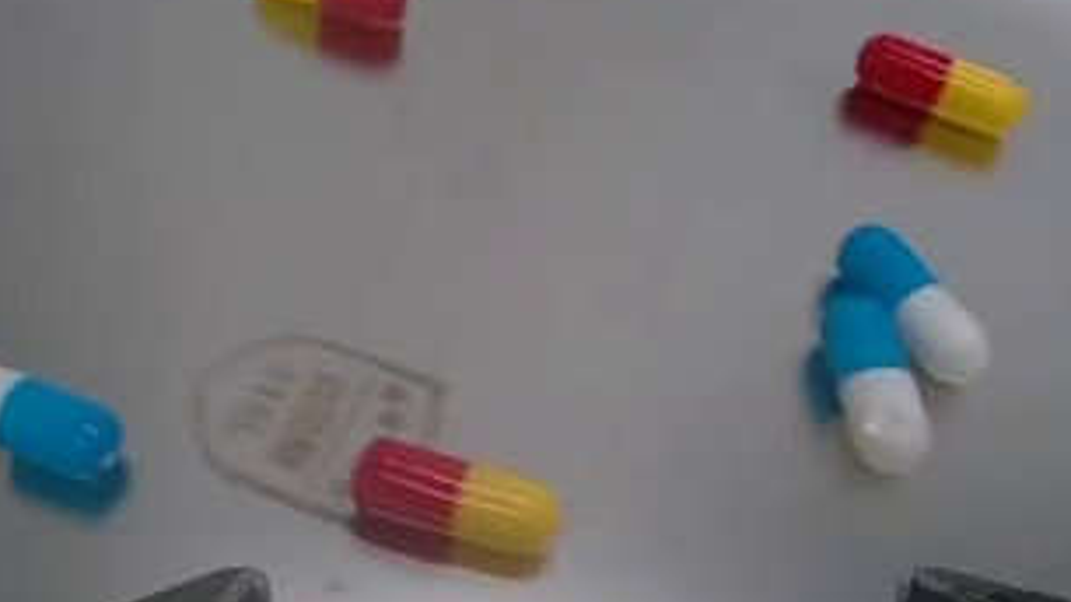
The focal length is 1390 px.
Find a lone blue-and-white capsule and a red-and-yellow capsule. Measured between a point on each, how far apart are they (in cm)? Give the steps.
Lone blue-and-white capsule: at (5, 414), depth: about 13.4 cm
Red-and-yellow capsule: at (453, 502), depth: about 13.3 cm
Offset in the image plane: about 4.4 cm
Depth offset = 13.4 - 13.3 = 0.1 cm
Total distance = sqrt(offset in the image plane^2 + depth offset^2) = sqrt(4.4^2 + 0.1^2) = 4.4 cm
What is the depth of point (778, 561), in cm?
13.6
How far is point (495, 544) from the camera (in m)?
0.134
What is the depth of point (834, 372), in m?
0.149
